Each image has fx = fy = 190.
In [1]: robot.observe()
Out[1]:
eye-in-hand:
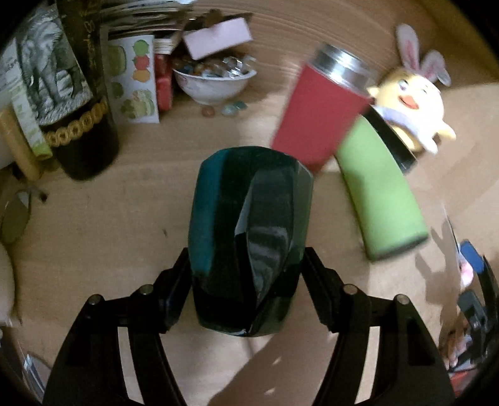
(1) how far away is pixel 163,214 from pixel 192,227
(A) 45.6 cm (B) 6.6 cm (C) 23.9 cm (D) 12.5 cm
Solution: (B) 6.6 cm
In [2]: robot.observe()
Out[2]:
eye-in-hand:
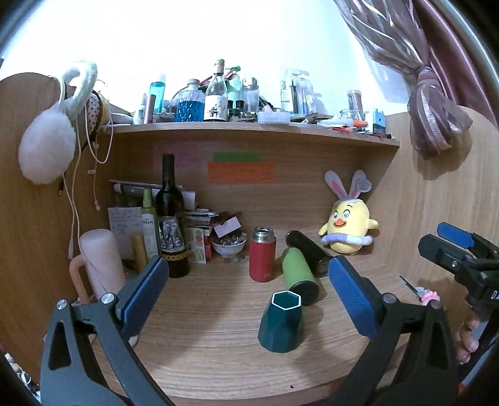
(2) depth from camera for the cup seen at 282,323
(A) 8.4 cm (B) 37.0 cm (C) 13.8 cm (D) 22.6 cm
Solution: (D) 22.6 cm
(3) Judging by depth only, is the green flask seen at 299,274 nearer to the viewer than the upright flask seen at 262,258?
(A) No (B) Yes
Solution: (B) Yes
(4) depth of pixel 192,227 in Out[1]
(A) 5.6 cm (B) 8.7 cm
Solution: (B) 8.7 cm
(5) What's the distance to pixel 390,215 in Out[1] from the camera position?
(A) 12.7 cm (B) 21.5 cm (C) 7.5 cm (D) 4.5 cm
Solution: (A) 12.7 cm
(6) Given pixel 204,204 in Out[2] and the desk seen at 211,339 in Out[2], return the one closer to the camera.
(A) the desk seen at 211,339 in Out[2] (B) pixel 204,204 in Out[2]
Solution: (A) the desk seen at 211,339 in Out[2]
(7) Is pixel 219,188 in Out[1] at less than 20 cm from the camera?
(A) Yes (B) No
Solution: (A) Yes
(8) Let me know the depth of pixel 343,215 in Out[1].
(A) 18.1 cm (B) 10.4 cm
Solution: (A) 18.1 cm
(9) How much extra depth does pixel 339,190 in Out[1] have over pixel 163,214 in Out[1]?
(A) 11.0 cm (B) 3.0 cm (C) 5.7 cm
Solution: (C) 5.7 cm
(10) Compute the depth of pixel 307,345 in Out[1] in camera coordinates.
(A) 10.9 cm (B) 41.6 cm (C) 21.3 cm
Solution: (A) 10.9 cm
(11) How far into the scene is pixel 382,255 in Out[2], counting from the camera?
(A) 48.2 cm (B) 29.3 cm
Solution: (A) 48.2 cm
